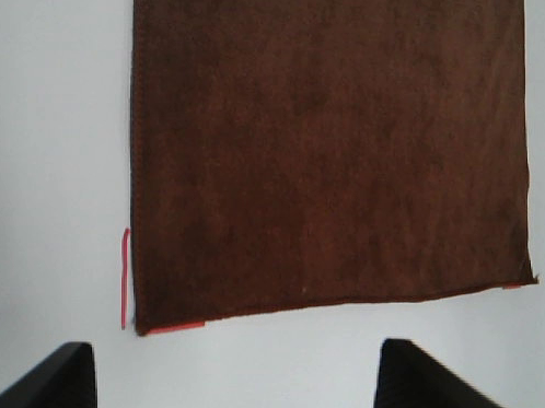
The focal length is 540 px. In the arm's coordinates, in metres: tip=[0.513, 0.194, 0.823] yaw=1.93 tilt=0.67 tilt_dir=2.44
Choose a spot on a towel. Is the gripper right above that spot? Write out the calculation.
Towel: at (325, 151)
Going straight down, the gripper lands at: (78, 307)
Error right in the picture ~ 0.134 m
Error up in the picture ~ 0.068 m
Picture right, in the arm's axes = (cos(yaw), sin(yaw)) = (cos(1.93), sin(1.93)) = (-0.352, 0.936)
Picture up, in the arm's axes = (-sin(yaw), cos(yaw)) = (-0.936, -0.352)
Move = error right * picture right + error up * picture up = 0.134 * (-0.352, 0.936) + 0.068 * (-0.936, -0.352) = (-0.111, 0.101) m
New position = tip + move = (0.513, 0.194) + (-0.111, 0.101) = (0.402, 0.295) m
Distance to move = sqrt((-0.111)**2 + 0.101**2) = 0.150 m
Lined up (within 0.02 m)? 0.150 >= 0.02, so no
